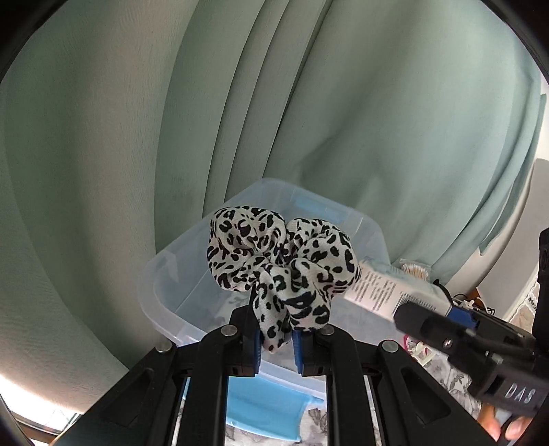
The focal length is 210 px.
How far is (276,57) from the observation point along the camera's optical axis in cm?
23.1

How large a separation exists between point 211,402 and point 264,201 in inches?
11.97

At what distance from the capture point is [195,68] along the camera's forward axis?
0.490 feet

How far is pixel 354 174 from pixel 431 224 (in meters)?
0.211

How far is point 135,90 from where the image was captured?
0.127 metres

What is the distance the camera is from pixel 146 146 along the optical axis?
0.572 ft

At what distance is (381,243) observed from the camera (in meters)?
0.244

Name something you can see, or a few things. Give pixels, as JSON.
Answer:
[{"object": "leopard-print scrunchie", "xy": [281, 266]}]

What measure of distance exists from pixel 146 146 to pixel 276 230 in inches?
6.74

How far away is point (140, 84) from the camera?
0.412ft

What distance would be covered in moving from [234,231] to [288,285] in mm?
52

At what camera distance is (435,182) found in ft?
1.079

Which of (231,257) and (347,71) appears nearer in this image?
(231,257)

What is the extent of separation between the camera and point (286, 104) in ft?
1.085

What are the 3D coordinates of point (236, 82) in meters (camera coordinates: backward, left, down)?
(-0.210, 0.047, -0.192)

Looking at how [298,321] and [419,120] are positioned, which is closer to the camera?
[298,321]

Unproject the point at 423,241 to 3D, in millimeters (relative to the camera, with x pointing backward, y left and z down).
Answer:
(-389, -339, 15)

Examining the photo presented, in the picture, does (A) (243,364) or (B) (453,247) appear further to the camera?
(B) (453,247)
